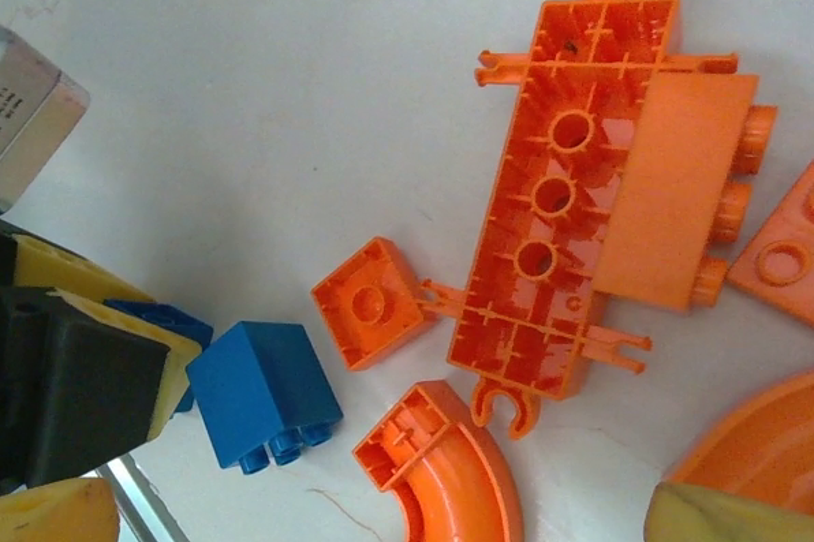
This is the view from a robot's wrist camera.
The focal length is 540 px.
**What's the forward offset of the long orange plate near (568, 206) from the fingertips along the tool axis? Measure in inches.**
Still 2 in.

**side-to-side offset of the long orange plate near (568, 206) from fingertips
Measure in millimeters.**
That's 44 mm right.

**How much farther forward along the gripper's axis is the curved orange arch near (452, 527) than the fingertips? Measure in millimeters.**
Estimated 39 mm.

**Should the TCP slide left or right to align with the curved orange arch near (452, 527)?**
Pretty sure it's right.

